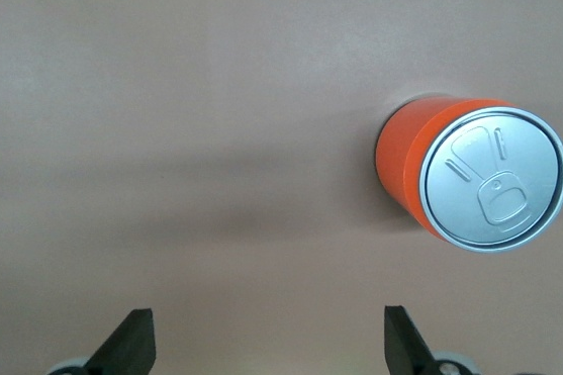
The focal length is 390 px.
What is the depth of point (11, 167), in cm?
64.0
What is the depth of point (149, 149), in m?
0.631
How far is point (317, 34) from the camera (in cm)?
59.2
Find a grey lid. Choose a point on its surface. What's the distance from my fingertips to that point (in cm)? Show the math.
Where the fingertips would meet: pixel (269, 312), depth: about 16.4 cm
Grey lid: pixel (493, 181), depth: about 42.6 cm
Ahead = object depth - fingertip depth = 42.6 - 16.4 = 26.2 cm
Right of the fingertips: about 22.8 cm
Down from the fingertips: about -4.8 cm
Distance = sqrt(ahead^2 + right^2 + down^2) = sqrt(26.2^2 + 22.8^2 + (-4.8)^2) = 35.1 cm
